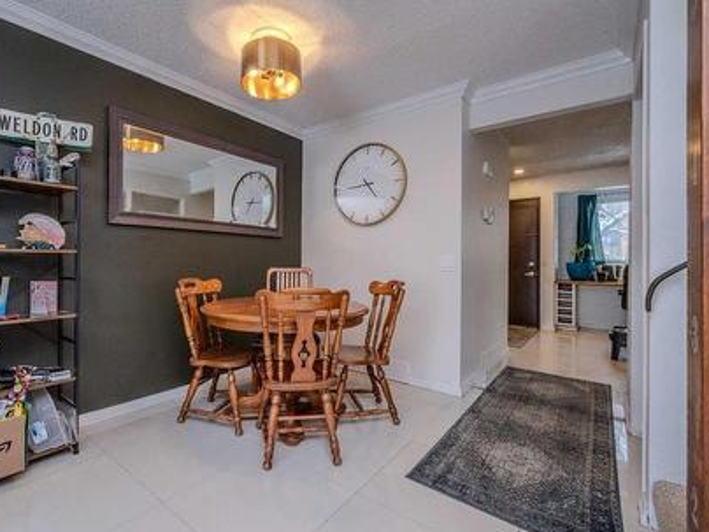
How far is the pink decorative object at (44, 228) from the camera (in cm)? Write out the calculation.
Endpoints: (16, 236), (66, 236)
Actual span: about 26.0 cm
Apparent span = 66 - 16 = 50 px
Focal length: about 360 px
Depth = focal length * actual span / apparent span = 360 * 26.0 / 50 = 187.2 cm
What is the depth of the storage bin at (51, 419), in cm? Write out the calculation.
Endpoints: (44, 389), (44, 453)
Actual span: about 33.1 cm
Apparent span = 453 - 389 = 64 px
Depth = focal length * actual span / apparent span = 360 * 33.1 / 64 = 186.2 cm
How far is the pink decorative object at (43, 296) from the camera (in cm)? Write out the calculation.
Endpoints: (43, 280), (43, 316)
Actual span: about 19.8 cm
Apparent span = 316 - 280 = 36 px
Depth = focal length * actual span / apparent span = 360 * 19.8 / 36 = 198.0 cm
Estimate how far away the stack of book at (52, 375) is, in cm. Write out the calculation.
Endpoints: (31, 374), (72, 374)
Actual span: about 21.0 cm
Apparent span = 72 - 31 = 41 px
Depth = focal length * actual span / apparent span = 360 * 21.0 / 41 = 184.4 cm
